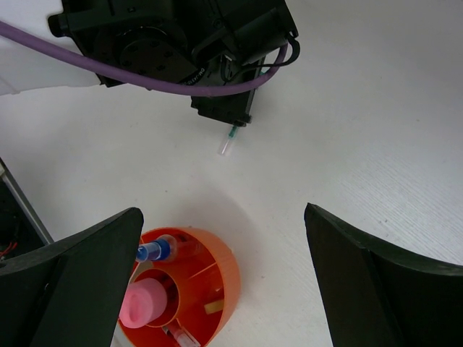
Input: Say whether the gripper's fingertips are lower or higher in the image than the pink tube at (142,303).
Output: higher
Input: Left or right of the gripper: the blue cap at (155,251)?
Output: left
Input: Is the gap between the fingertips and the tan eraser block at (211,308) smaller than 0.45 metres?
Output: yes
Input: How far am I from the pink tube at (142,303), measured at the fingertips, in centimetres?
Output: 18.3 centimetres
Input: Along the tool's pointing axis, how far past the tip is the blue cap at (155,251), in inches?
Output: 1.8 inches
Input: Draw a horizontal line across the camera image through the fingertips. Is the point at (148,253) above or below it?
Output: below
